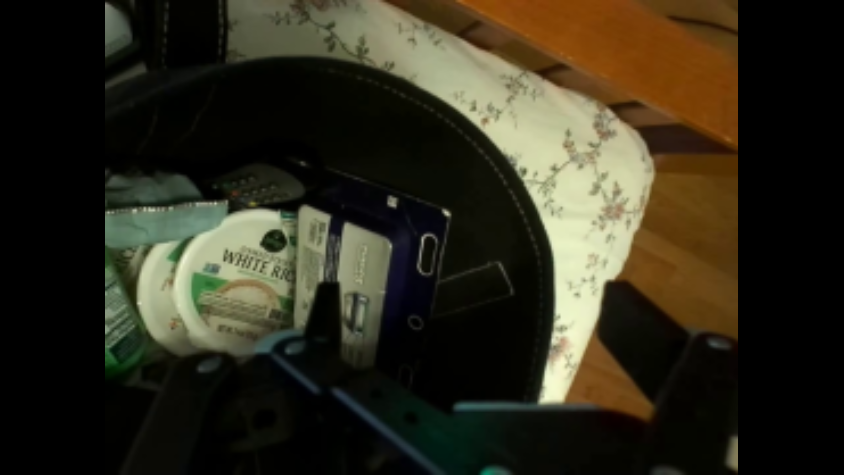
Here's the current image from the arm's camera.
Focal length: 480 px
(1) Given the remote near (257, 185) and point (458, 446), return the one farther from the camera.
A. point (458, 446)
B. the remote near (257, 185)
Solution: B
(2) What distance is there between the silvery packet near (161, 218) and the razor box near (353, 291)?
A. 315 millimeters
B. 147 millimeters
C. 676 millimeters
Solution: B
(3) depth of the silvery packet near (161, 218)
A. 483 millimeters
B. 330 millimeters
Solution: B
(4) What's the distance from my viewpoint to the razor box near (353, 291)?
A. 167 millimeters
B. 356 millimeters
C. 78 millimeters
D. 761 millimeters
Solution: B
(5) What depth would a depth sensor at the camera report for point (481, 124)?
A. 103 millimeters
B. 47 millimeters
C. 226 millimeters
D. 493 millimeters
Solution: D
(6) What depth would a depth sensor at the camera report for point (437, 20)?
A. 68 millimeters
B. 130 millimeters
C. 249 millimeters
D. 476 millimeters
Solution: D
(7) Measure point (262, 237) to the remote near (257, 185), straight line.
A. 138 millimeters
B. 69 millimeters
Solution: B
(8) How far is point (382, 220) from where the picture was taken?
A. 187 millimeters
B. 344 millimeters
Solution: B
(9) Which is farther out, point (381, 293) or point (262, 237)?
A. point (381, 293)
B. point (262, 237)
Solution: B
